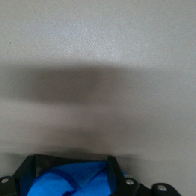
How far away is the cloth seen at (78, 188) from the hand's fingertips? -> 2.3cm
